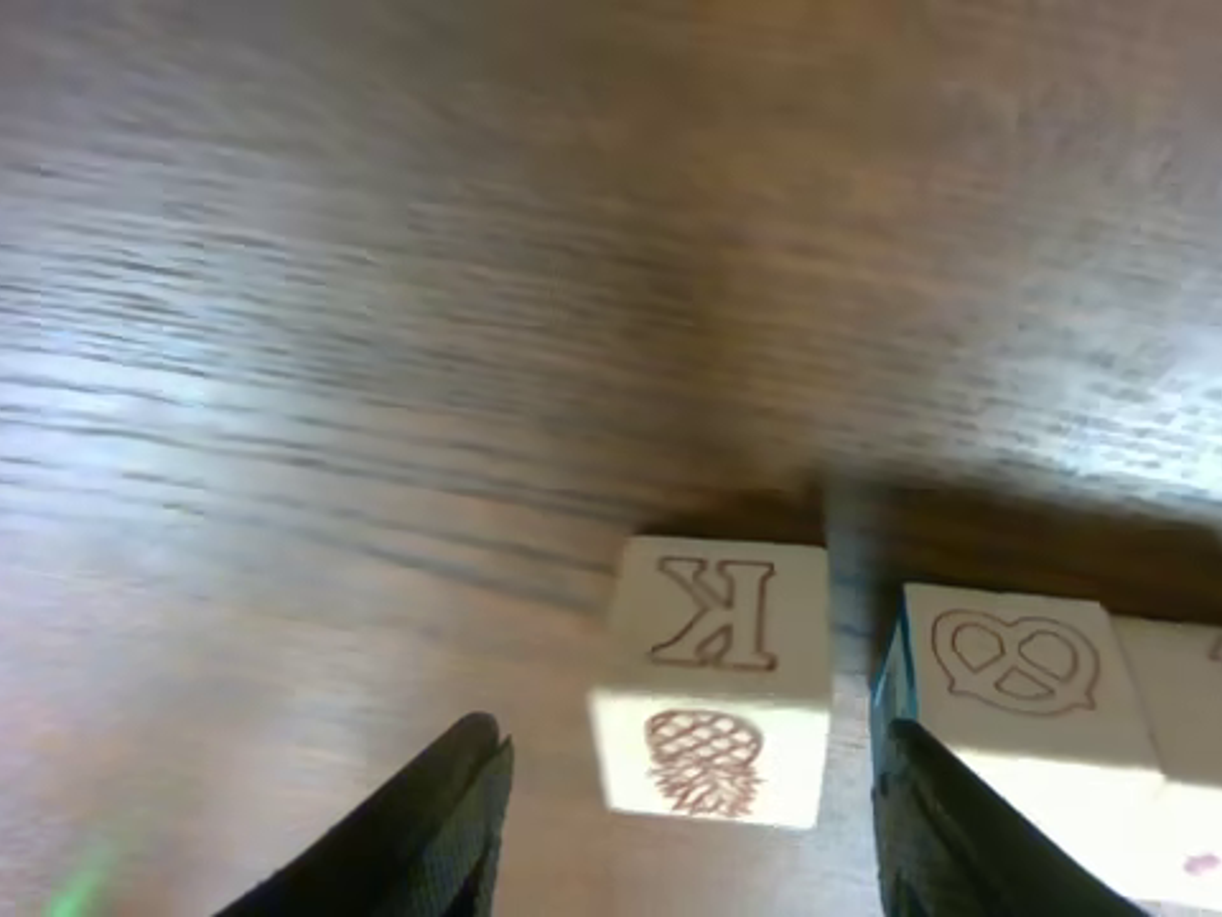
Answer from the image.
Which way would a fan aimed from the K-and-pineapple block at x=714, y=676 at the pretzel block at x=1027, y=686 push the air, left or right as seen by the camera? right
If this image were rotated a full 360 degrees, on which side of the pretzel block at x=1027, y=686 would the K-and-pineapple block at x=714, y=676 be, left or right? left
